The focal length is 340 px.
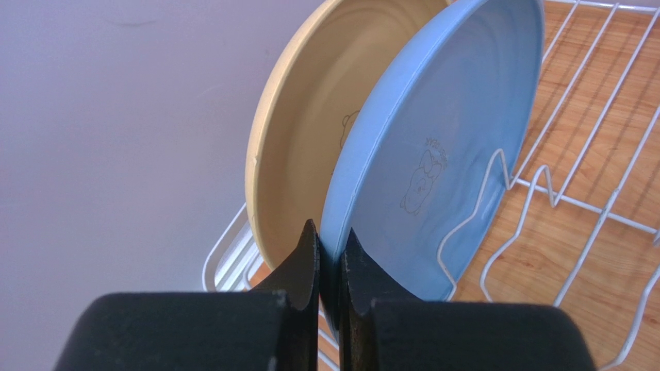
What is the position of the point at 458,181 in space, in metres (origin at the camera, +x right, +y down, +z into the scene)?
(0.077, -0.004, 0.208)

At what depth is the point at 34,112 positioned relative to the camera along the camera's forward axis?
8.41 inches

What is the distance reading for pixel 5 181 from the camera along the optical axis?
217 mm

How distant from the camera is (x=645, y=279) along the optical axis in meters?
0.23

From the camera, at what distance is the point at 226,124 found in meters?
0.32

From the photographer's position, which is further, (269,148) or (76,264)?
(76,264)

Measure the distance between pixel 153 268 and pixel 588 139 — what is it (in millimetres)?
409

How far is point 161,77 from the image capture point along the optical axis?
0.858 ft

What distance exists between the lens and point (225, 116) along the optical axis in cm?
31.9

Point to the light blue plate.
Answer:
(434,139)

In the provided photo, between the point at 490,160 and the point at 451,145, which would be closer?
the point at 451,145

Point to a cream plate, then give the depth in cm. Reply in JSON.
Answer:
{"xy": [298, 147], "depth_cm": 15.6}

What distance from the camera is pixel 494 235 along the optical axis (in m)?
0.27

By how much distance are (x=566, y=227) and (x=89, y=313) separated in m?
0.30

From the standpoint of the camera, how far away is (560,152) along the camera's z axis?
0.917ft

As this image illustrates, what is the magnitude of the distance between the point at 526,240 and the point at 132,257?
341 mm

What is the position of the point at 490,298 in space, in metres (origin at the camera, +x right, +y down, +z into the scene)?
(0.119, 0.084, 0.254)

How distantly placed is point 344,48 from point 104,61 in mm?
185
